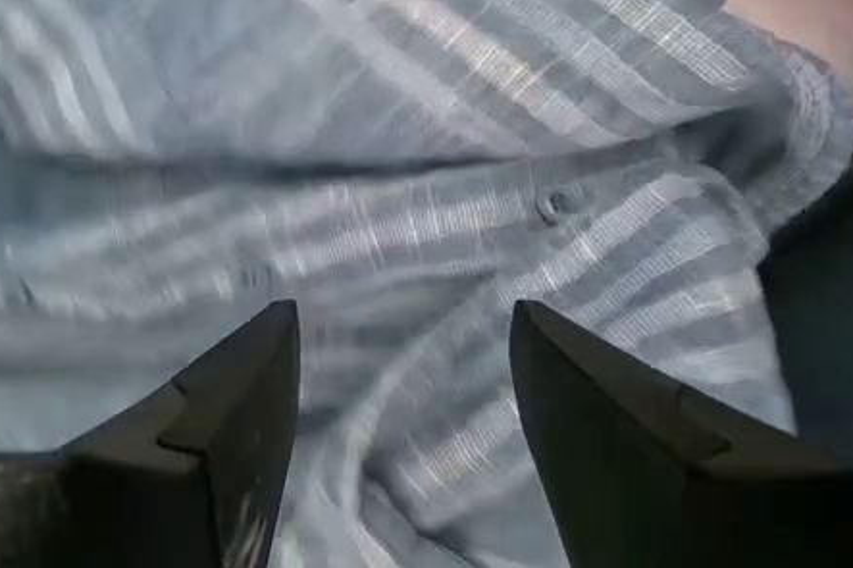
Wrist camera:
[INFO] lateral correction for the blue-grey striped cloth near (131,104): left
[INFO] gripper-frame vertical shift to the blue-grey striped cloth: up: 0.7 in
